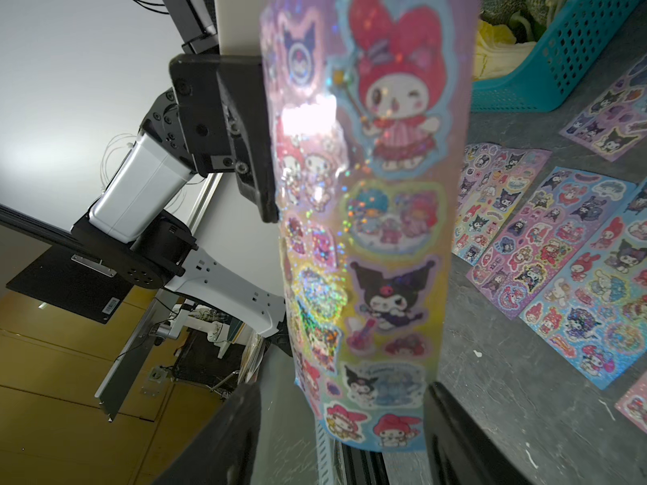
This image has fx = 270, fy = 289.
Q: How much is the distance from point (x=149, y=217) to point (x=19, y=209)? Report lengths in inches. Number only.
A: 26.2
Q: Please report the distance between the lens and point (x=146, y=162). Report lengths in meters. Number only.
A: 0.284
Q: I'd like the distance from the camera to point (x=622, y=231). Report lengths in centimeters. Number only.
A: 23.3
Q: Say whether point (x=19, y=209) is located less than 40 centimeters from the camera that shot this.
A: No.
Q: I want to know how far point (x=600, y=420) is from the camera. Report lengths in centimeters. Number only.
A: 19.9
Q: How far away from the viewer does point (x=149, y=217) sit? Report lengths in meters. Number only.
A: 0.346
